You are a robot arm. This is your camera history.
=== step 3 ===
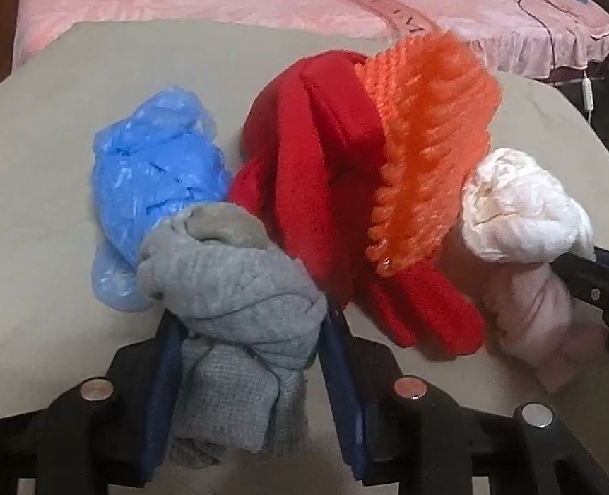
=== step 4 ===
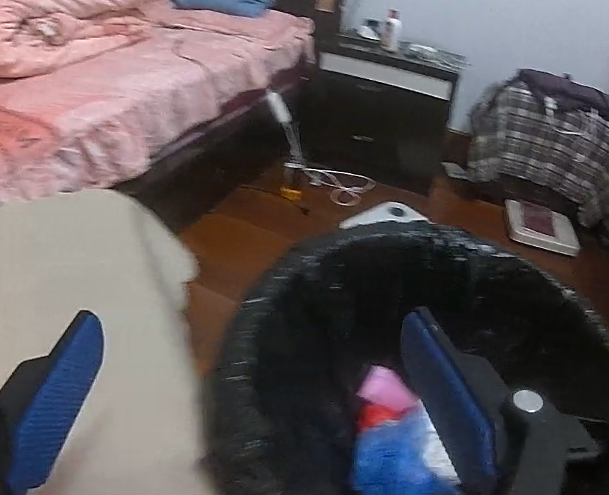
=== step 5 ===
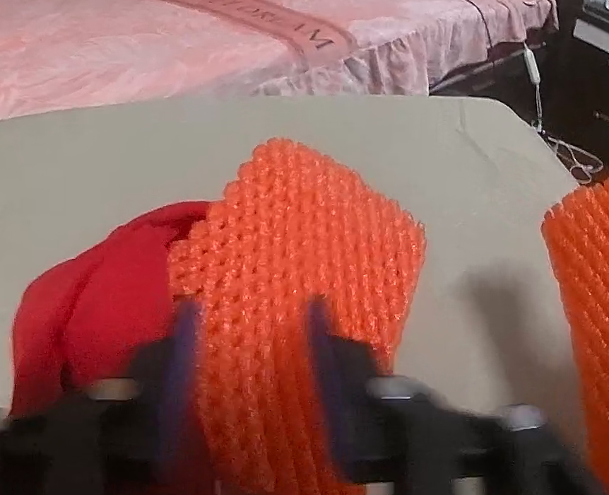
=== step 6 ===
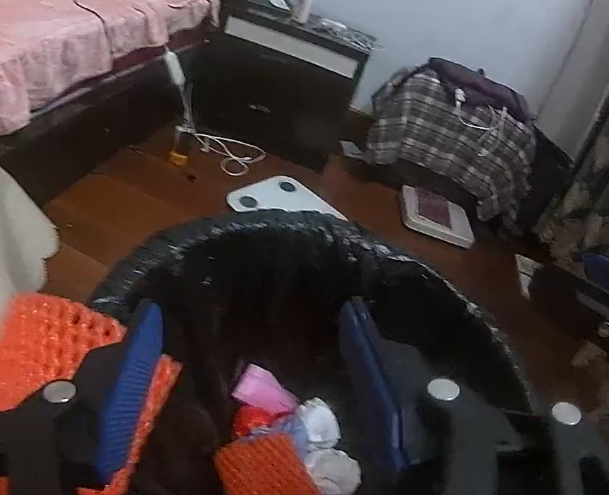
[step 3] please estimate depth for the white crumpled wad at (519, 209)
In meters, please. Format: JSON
{"value_m": 0.160}
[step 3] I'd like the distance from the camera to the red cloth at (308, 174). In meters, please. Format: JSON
{"value_m": 0.156}
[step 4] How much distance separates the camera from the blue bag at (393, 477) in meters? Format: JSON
{"value_m": 0.338}
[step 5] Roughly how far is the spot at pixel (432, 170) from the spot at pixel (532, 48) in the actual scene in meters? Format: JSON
{"value_m": 1.279}
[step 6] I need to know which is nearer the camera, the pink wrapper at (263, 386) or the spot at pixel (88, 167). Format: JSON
{"value": "pink wrapper at (263, 386)"}
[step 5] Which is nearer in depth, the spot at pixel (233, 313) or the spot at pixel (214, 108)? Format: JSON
{"value": "spot at pixel (233, 313)"}
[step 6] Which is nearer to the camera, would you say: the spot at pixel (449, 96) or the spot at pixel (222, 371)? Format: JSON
{"value": "spot at pixel (222, 371)"}
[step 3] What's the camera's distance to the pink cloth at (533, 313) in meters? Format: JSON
{"value_m": 0.165}
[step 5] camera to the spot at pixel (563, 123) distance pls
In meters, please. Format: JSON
{"value_m": 1.296}
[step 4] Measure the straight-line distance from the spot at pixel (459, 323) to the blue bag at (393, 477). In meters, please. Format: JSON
{"value_m": 0.166}
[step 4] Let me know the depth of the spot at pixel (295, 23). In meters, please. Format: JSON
{"value_m": 1.539}
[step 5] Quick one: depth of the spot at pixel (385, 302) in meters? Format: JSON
{"value_m": 0.140}
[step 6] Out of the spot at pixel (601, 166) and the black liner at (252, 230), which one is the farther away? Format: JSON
{"value": "spot at pixel (601, 166)"}
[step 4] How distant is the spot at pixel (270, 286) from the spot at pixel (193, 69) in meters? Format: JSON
{"value_m": 0.945}
